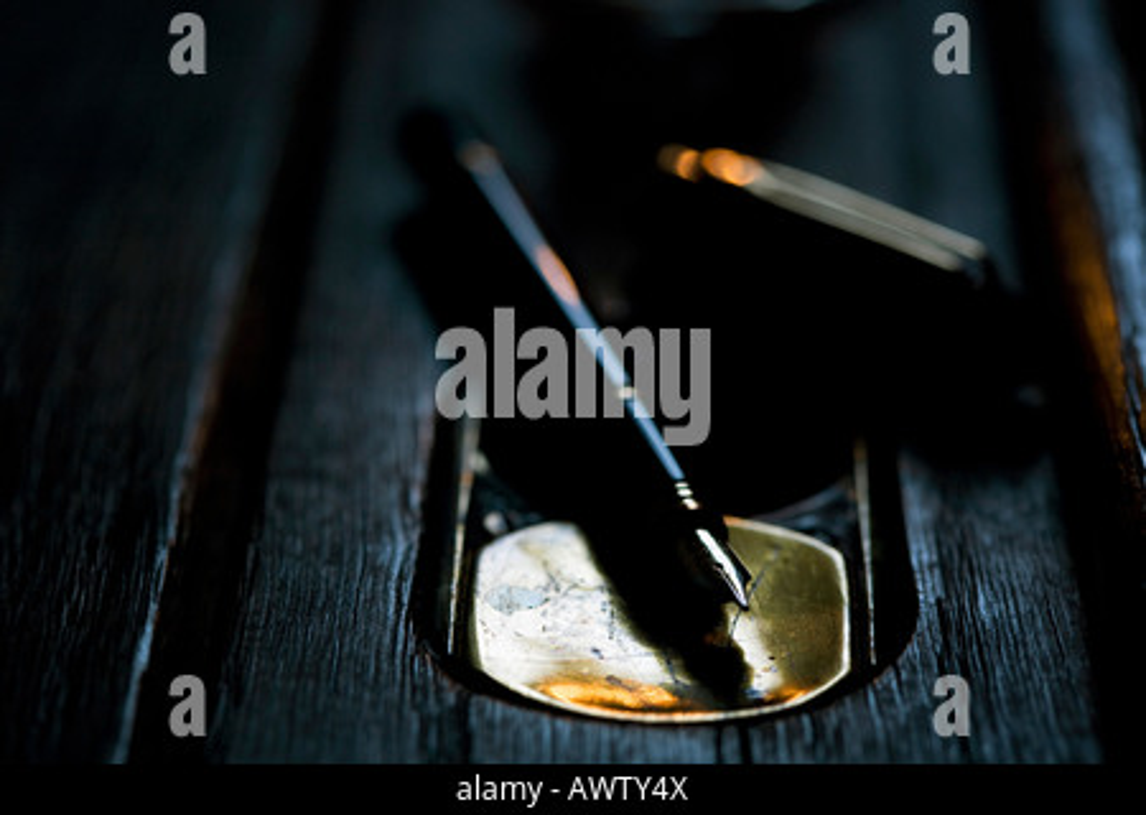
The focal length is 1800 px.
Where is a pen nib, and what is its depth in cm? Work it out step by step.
Position in the image: (727, 566)
Edge pixels: (701, 528), (747, 609)
Size in the image = sqrt((747 - 701)^2 + (609 - 528)^2) = 93 px
Physical size: about 1.4 cm
Depth = focal length * physical size / size in the image = 1800 * 1.4 / 93 = 27.1 cm
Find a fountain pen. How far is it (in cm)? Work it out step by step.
Position in the image: (581, 322)
Edge pixels: (439, 113), (744, 607)
Size in the image = sqrt((744 - 439)^2 + (607 - 113)^2) = 581 px
Physical size: about 10.4 cm
Depth = focal length * physical size / size in the image = 1800 * 10.4 / 581 = 32.2 cm
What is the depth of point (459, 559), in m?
0.290
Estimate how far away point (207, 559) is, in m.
0.290
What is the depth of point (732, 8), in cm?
41.7
